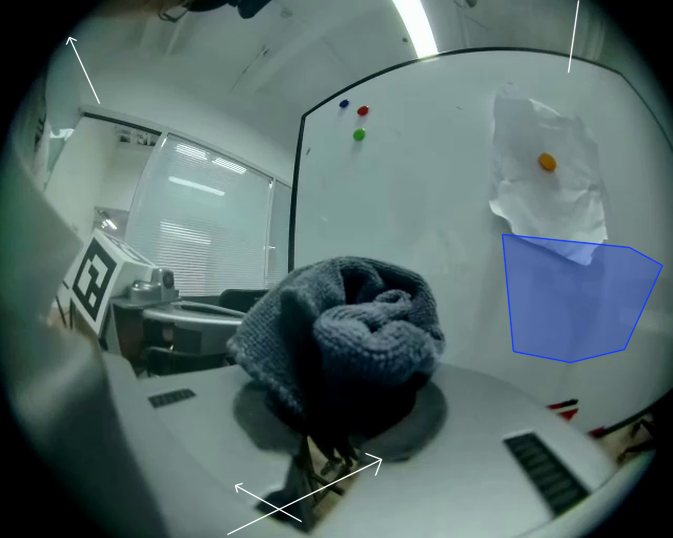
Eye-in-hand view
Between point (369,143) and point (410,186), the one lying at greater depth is point (369,143).
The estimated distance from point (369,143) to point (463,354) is 41.3 centimetres.
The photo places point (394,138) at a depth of 24.9 centimetres.
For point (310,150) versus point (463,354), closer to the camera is point (463,354).
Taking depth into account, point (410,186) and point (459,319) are 21.7 centimetres apart.
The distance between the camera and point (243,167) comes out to 139.5 centimetres.
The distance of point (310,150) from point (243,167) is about 160.9 centimetres.
